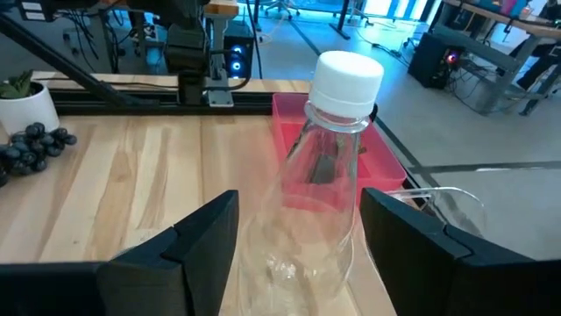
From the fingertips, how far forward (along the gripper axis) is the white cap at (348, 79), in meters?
0.022 meters

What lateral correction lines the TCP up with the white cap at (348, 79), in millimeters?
Right 17 millimeters

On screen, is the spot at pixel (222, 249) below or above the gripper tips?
Below

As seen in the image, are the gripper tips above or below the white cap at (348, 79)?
Below

